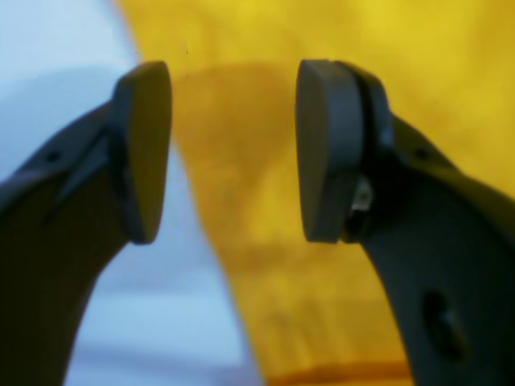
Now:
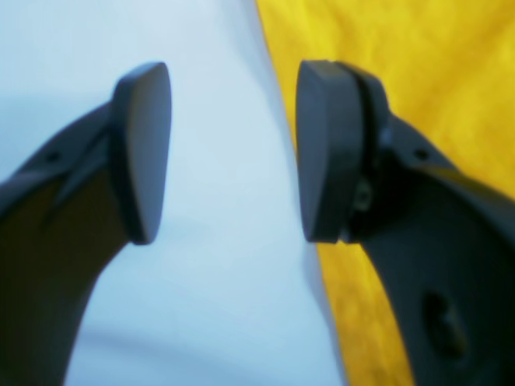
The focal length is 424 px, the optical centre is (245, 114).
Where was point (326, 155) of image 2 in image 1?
on the gripper
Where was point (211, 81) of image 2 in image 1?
out of view
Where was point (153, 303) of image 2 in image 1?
out of view
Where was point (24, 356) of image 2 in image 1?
on the gripper
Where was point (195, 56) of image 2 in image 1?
out of view
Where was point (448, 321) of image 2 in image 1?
on the gripper
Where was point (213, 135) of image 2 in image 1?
out of view
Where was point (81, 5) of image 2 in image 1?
out of view
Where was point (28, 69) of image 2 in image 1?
out of view
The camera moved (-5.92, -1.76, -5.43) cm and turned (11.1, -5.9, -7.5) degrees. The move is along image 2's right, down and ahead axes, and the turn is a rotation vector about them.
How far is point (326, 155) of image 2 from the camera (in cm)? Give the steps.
In image 1: it moves with the camera, so can't triangulate
Depth ~ 8.3 cm
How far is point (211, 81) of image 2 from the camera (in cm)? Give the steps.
In image 1: out of view, so can't triangulate
Depth ~ 22.9 cm
